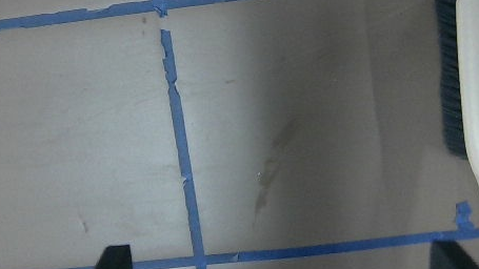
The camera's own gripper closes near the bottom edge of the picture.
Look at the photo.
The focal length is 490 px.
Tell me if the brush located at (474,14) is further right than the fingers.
Yes.

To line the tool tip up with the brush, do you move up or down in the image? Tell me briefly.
Needs to go up.

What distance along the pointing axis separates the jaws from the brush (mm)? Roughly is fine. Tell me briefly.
Around 205 millimetres to go.

